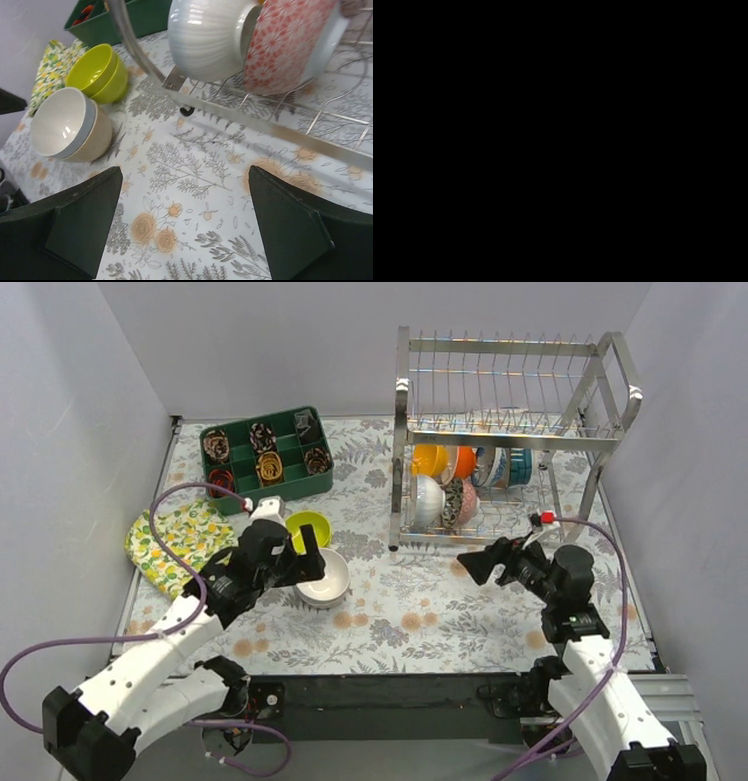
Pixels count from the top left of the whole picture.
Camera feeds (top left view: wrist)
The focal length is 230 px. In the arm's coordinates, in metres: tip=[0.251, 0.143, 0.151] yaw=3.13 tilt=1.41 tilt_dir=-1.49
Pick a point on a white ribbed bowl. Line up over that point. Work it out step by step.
White ribbed bowl: pixel (212, 35)
Going straight down, the gripper lands at: (243, 212)
Error right in the picture ≈ 0.024 m (as if seen from straight overhead; perspective puts the point's pixel left of the landing spot)
Error up in the picture ≈ 0.135 m
Picture right, in the arm's axes = (cos(yaw), sin(yaw)) = (cos(3.13), sin(3.13)) = (-1.000, 0.012)
Picture up, in the arm's axes = (-sin(yaw), cos(yaw)) = (-0.012, -1.000)
Move = error right × picture right + error up × picture up = 0.024 × (-1.000, 0.012) + 0.135 × (-0.012, -1.000) = (-0.026, -0.135) m
Target = tip + move = (0.251, 0.143) + (-0.026, -0.135) = (0.225, 0.008) m
Length of the move = √((-0.026)² + (-0.135)²) = 0.137 m
Lined up before the move (within 0.02 m)? 0.137 ≥ 0.02, so no
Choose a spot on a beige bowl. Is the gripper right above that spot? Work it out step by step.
Beige bowl: pixel (96, 137)
Going straight down, the gripper lands at: (243, 212)
Error right in the picture ≈ -0.208 m
Error up in the picture ≈ 0.129 m
Picture right, in the arm's axes = (cos(yaw), sin(yaw)) = (cos(3.13), sin(3.13)) = (-1.000, 0.012)
Picture up, in the arm's axes = (-sin(yaw), cos(yaw)) = (-0.012, -1.000)
Move = error right × picture right + error up × picture up = -0.208 × (-1.000, 0.012) + 0.129 × (-0.012, -1.000) = (0.206, -0.131) m
Target = tip + move = (0.251, 0.143) + (0.206, -0.131) = (0.457, 0.012) m
Length of the move = √(0.206² + (-0.131)²) = 0.244 m
Lined up (within 0.02 m)? 0.244 ≥ 0.02, so no
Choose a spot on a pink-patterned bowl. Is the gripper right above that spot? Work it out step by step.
Pink-patterned bowl: pixel (285, 43)
Going straight down, the gripper lands at: (243, 212)
Error right in the picture ≈ 0.079 m
Error up in the picture ≈ 0.091 m
Picture right, in the arm's axes = (cos(yaw), sin(yaw)) = (cos(3.13), sin(3.13)) = (-1.000, 0.012)
Picture up, in the arm's axes = (-sin(yaw), cos(yaw)) = (-0.012, -1.000)
Move = error right × picture right + error up × picture up = 0.079 × (-1.000, 0.012) + 0.091 × (-0.012, -1.000) = (-0.080, -0.090) m
Target = tip + move = (0.251, 0.143) + (-0.080, -0.090) = (0.171, 0.053) m
Length of the move = √((-0.080)² + (-0.090)²) = 0.120 m
Lined up (within 0.02 m)? 0.120 ≥ 0.02, so no
